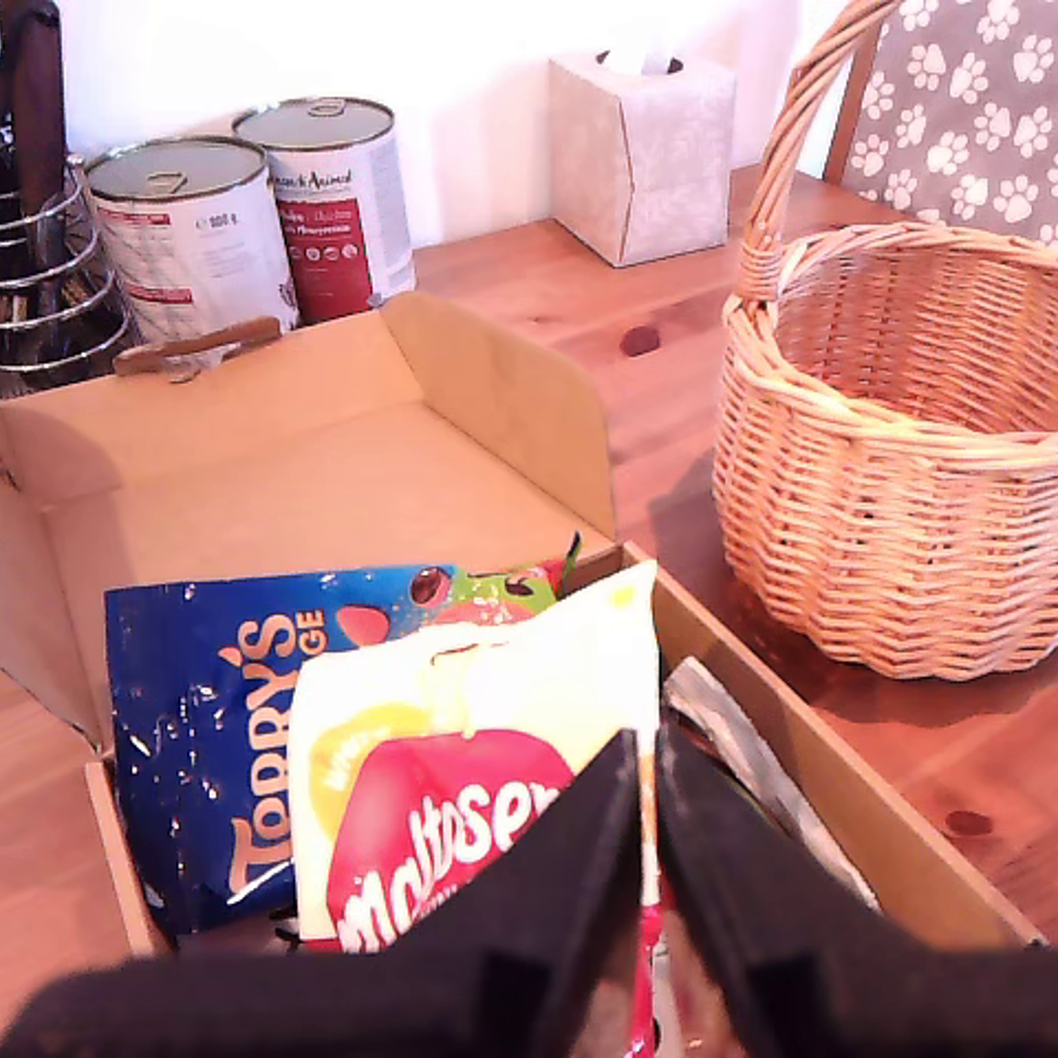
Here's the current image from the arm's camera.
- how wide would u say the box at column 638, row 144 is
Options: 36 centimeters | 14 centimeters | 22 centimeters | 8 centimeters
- 14 centimeters
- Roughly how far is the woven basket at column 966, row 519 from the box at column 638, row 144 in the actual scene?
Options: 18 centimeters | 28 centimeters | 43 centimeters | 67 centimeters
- 43 centimeters
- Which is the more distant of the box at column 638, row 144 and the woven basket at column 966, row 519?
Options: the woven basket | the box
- the box
